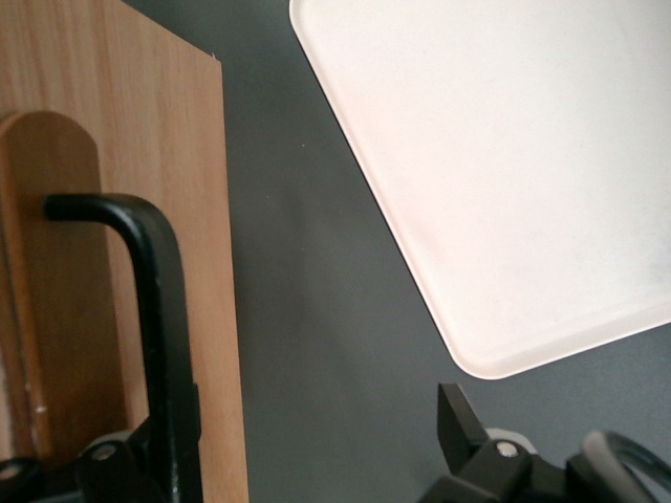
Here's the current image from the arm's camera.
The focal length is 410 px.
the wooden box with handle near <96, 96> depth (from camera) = 14 centimetres.
